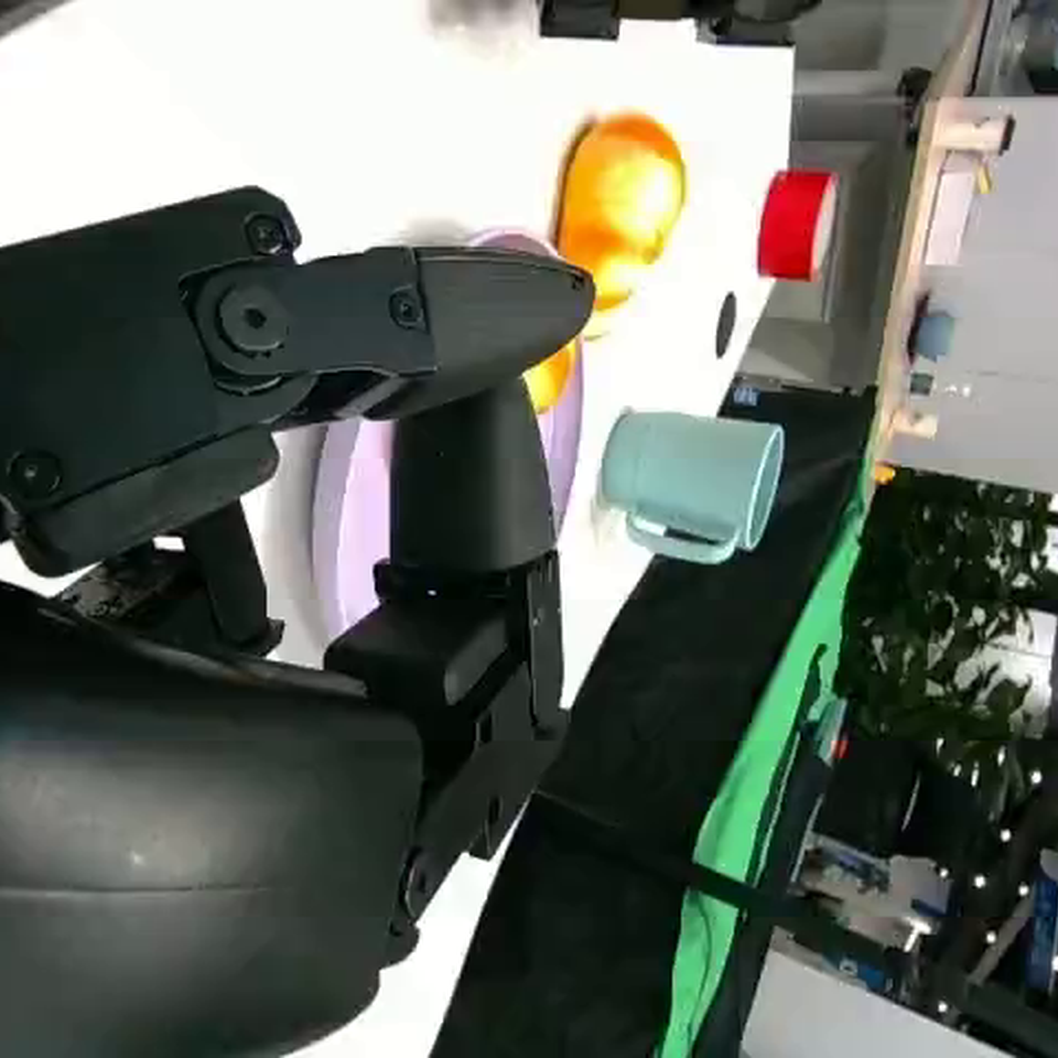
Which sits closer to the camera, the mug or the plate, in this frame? the plate
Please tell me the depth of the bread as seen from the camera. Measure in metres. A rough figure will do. 0.40 m
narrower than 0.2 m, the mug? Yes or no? yes
